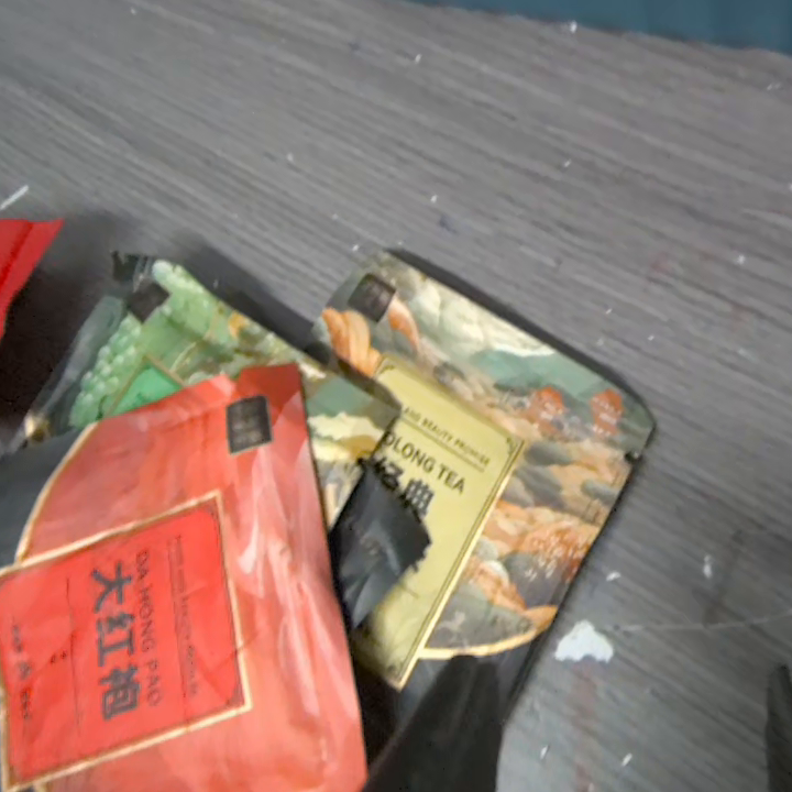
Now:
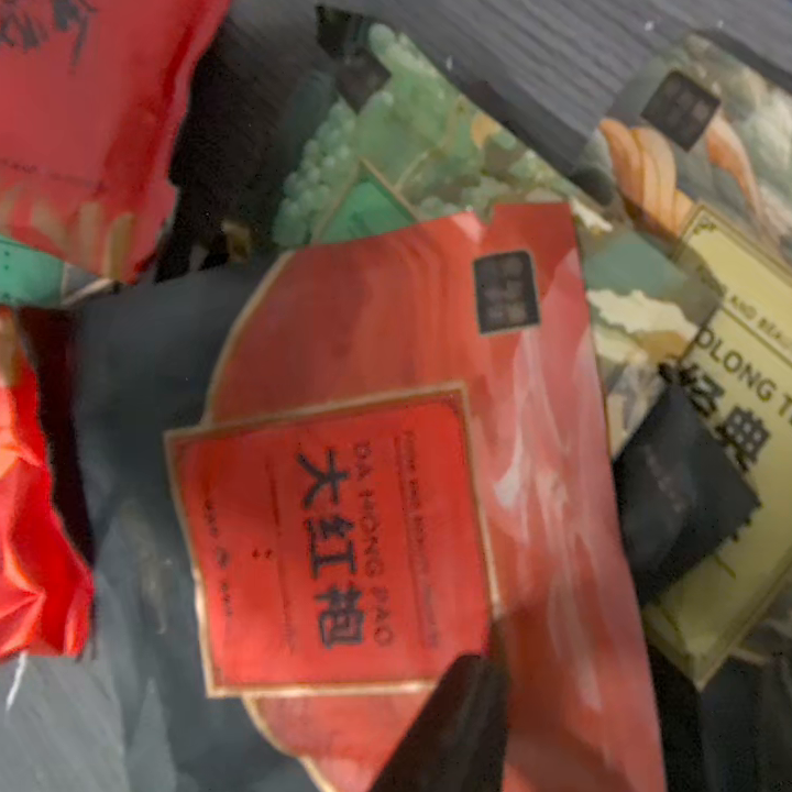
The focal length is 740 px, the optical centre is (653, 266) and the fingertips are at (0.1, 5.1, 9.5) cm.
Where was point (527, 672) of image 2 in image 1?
[261, 695]
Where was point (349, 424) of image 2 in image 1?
[133, 540]
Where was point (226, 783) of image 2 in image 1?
out of view
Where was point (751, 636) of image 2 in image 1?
[432, 638]
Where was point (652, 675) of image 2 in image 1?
[355, 678]
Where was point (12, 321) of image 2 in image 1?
out of view
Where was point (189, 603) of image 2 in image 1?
out of view
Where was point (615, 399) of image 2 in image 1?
[329, 487]
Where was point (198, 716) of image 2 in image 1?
out of view
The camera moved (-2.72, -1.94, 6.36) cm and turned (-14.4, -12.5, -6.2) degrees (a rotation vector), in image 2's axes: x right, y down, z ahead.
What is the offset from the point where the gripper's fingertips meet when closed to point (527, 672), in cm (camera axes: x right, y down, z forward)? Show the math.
Same point in image 1: (261, 695)
Lens distortion: small
Without the rotation = (261, 695) rotated by (14.4, 12.5, 6.2) degrees = (448, 422)
Shift in y = 422 - 672 = -250 px
Pixels from centre = 422 - 266 = 156 px
Depth = (focal length · move down - pixels from centre · move ahead) / shift = (740 · (-1.94) - 156 · 6.36) / (-250) = (-1435.6 - 992.16) / (-250) = -2427.76 / (-250) = 9.7 cm
Right of the camera ≈ -1.7 cm
Down from the camera ≈ 5.0 cm
Offset = (right, down, depth) - fingertips = (-1.7, 5.0, 9.7) - (0.1, 5.1, 9.5) = (-1.8, -0.1, 0.2) cm
Between the fingers? yes
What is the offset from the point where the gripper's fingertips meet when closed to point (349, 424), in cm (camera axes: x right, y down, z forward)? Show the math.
Same point in image 1: (133, 540)
Lens distortion: small, but non-square pixels can throw off triangulation
Depth ≈ 9.4 cm
Right of the camera = (x - centre x) · depth / focal length = (349 - 653) · 9.4 / 740 = -3.9 cm
Down from the camera = (y - centre y) · depth / focal length = (424 - 266) · 9.4 / 740 = 2.0 cm
Offset = (right, down, depth) - fingertips = (-3.9, 2.0, 9.4) - (0.1, 5.1, 9.5) = (-4.0, -3.1, -0.1) cm
Between the fingers? no
